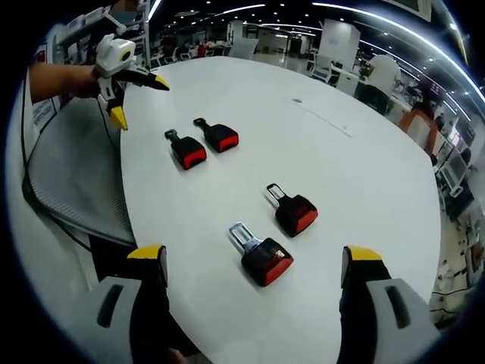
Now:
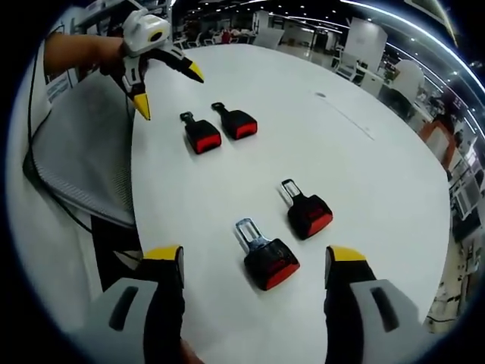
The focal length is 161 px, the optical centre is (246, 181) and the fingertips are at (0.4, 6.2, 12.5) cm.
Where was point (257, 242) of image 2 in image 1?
[250, 243]
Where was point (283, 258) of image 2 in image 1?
[276, 255]
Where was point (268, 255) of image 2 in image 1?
[262, 253]
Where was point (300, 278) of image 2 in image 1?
[295, 272]
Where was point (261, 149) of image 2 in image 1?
[244, 158]
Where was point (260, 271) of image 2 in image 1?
[257, 269]
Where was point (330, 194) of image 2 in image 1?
[314, 194]
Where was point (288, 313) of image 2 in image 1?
[287, 307]
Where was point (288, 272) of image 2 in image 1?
[283, 267]
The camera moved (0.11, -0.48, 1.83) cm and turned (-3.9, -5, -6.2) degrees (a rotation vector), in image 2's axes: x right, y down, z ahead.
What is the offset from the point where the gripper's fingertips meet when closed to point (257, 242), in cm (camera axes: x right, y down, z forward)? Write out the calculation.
Match in image 1: (250, 243)
Lens distortion: small
With the camera's turn undone = (250, 243) rotated by (3.9, 5, 6.2) degrees = (258, 232)
Disparity in y = 232 − 242 = -10 px
Pixels from centre = 232 − 181 = 51 px
Depth = (focal length × move down − pixels from centre × move ahead) / disparity = (161 × (-0.48) − 51 × 1.83) / (-10) = (-77.28 − 93.33) / (-10) = -170.61 / (-10) = 17.1 cm
Right of the camera ≈ 1.2 cm
Down from the camera ≈ 6.8 cm
From the fingertips = (right, down, depth) − fingertips = (1.2, 6.8, 17.1) − (0.4, 6.2, 12.5) = (0.8, 0.6, 4.6) cm
If I closed now, would that point be between the fingertips? no
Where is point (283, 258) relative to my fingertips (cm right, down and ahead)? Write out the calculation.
Match in image 1: (276, 255)
Lens distortion: too large to triangulate
Depth ≈ 14.8 cm
Right of the camera ≈ 3.7 cm
Down from the camera ≈ 7.8 cm
From the fingertips = (right, down, depth) − fingertips = (3.7, 7.8, 14.8) − (0.4, 6.2, 12.5) = (3.3, 1.6, 2.3) cm
If I closed now, would that point be between the fingertips? no
